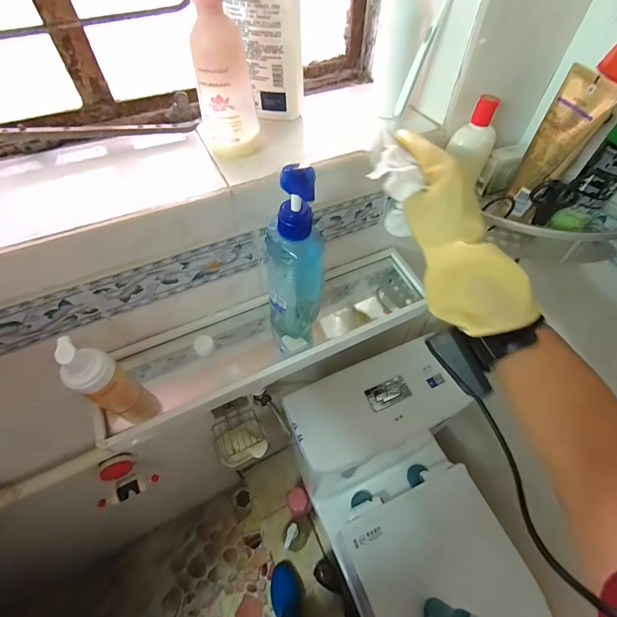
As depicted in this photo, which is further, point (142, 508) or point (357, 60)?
point (142, 508)

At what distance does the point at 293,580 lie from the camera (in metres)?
1.156

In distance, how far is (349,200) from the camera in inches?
18.05

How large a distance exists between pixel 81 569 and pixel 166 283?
4.649 feet

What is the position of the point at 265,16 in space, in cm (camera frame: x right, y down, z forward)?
(-4.8, -33.1, 36.0)

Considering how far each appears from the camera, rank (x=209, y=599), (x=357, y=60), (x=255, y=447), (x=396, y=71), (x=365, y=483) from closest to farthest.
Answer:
1. (x=396, y=71)
2. (x=357, y=60)
3. (x=255, y=447)
4. (x=365, y=483)
5. (x=209, y=599)

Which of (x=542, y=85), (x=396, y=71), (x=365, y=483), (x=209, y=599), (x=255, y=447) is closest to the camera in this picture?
(x=396, y=71)

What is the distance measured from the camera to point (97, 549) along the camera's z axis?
1.302 m

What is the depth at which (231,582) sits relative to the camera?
125.9 centimetres

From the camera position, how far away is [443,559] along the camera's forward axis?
31.45 inches

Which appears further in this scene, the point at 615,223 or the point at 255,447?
the point at 255,447

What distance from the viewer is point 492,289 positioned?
0.302 metres

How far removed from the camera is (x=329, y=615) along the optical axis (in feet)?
3.571

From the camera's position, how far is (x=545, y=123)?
1.314ft

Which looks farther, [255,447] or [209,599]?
[209,599]

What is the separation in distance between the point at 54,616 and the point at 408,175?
5.705 ft

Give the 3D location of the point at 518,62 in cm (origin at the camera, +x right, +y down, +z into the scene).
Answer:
(27.3, -32.1, 41.4)

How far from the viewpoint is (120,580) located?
49.82 inches

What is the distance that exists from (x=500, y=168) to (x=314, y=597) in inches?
51.69

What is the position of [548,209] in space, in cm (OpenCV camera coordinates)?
(31.7, -13.3, 43.2)

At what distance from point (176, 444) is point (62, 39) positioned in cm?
135.4

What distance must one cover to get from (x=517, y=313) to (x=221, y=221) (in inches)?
12.51

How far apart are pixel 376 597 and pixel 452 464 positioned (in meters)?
0.344
